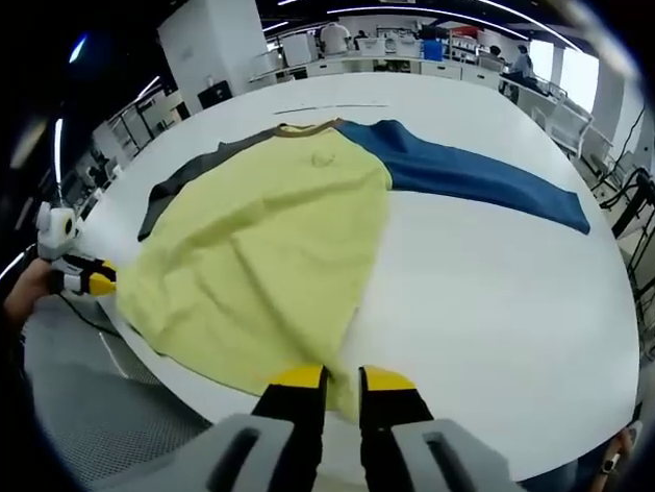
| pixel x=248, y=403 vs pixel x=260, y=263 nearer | pixel x=248, y=403 |
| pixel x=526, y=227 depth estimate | 15.8 centimetres |
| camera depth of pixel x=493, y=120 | 33.2 centimetres |
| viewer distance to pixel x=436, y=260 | 15.8 centimetres |
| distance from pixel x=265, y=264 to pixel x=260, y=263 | 0.5 centimetres |
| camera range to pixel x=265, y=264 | 18.6 centimetres |
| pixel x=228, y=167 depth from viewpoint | 32.8 centimetres |
